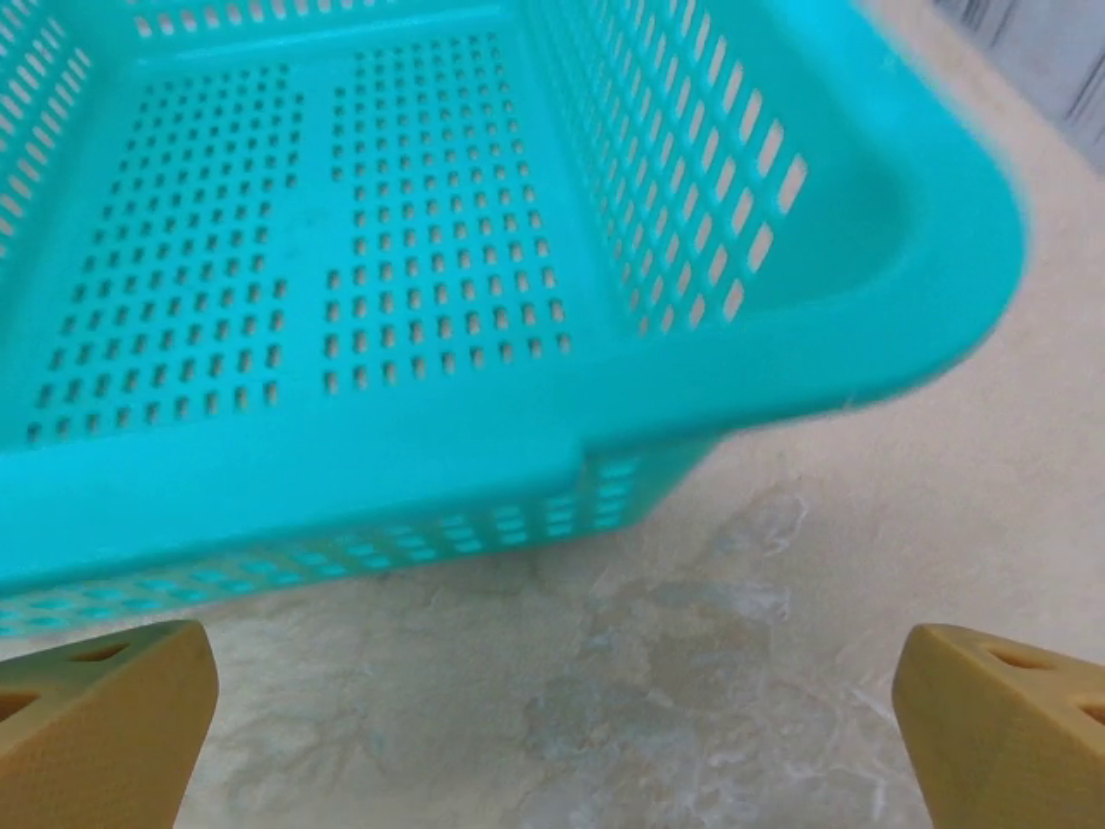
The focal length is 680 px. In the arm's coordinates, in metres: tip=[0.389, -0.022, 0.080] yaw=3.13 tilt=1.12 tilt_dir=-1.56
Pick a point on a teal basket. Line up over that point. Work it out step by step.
Teal basket: pixel (397, 284)
Where the gripper would land: (569, 754)
Offset right in the image ≈ -0.056 m
Offset up in the image ≈ 0.142 m
Image right, in the arm's axes = (cos(yaw), sin(yaw)) = (cos(3.13), sin(3.13)) = (-1.000, 0.012)
Image up, in the arm's axes = (-sin(yaw), cos(yaw)) = (-0.012, -1.000)
Move = offset right × image right + offset up × image up = -0.056 × (-1.000, 0.012) + 0.142 × (-0.012, -1.000) = (0.054, -0.143) m
Target = tip + move = (0.389, -0.022) + (0.054, -0.143) = (0.443, -0.165) m
Length of the move = √(0.054² + (-0.143)²) = 0.153 m
Lined up to begin with (within 0.02 m)? 0.153 ≥ 0.02, so no
